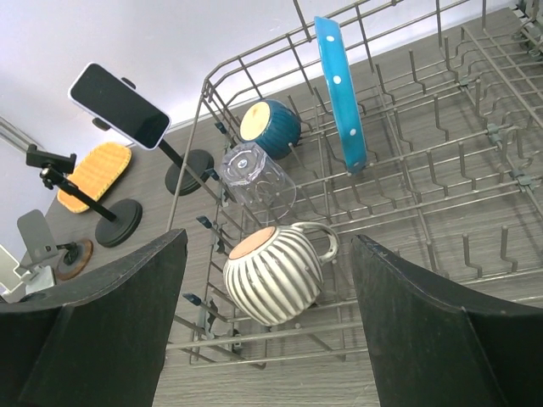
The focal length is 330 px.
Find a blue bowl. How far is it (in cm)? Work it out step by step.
Location: (270, 125)
Edges: (246, 113), (297, 142)
Size in pixels = √((297 − 246)² + (142 − 113)²) = 59 px
Actual size ≈ 8.8 cm
Depth = focal length × actual size / size in pixels = 330 × 8.8 / 59 = 49.2 cm
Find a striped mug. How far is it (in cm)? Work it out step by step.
Location: (272, 270)
Edges: (253, 319), (297, 223)
Size in pixels = √((297 − 253)² + (319 − 223)²) = 106 px
Actual size ≈ 10.7 cm
Depth = focal length × actual size / size in pixels = 330 × 10.7 / 106 = 33.3 cm
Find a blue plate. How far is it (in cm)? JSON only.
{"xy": [334, 61], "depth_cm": 33.0}
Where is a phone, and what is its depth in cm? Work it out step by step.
Location: (100, 93)
Edges: (108, 124), (133, 88)
Size in pixels = √((133 − 108)² + (124 − 88)²) = 44 px
Actual size ≈ 7.2 cm
Depth = focal length × actual size / size in pixels = 330 × 7.2 / 44 = 54.0 cm
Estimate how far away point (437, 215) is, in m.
0.406
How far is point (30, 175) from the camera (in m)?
0.907
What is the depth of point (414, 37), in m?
0.619
